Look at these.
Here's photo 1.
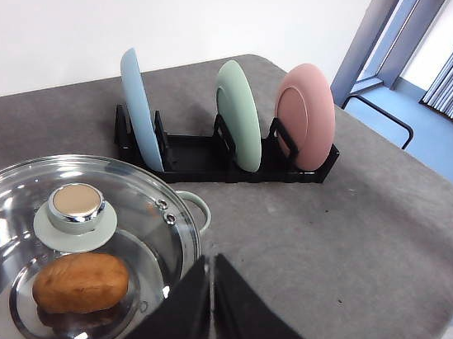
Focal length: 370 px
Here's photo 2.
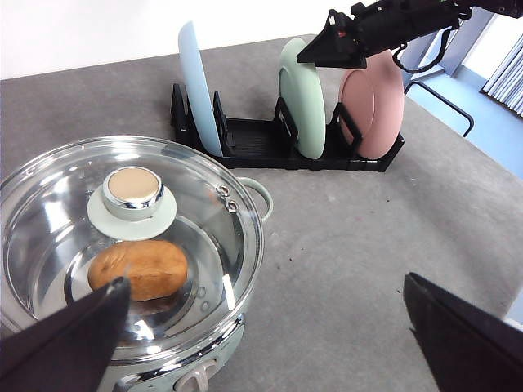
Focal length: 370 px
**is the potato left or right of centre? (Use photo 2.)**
Left

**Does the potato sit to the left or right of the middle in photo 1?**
Left

